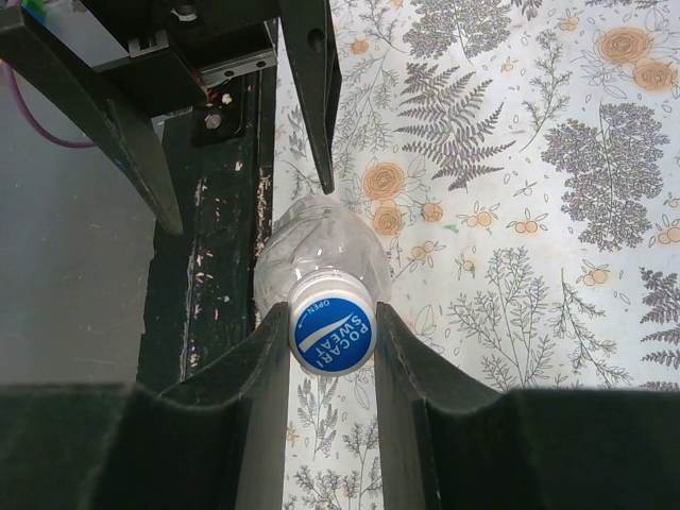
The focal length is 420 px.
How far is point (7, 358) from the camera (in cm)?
46.8
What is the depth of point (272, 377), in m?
0.082
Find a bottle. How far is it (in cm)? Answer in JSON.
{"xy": [320, 228], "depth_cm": 18.5}
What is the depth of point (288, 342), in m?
0.127
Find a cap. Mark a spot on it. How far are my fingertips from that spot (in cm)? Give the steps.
Where the fingertips would meet: at (336, 313), depth: about 14.9 cm
Cap: at (332, 337), depth: about 12.7 cm
Forward = object depth - fingertip depth = 12.7 - 14.9 = -2.2 cm
Right of the fingertips: about -0.1 cm
Down from the fingertips: about 0.4 cm
Distance = sqrt(forward^2 + right^2 + down^2) = sqrt((-2.2)^2 + (-0.1)^2 + 0.4^2) = 2.2 cm
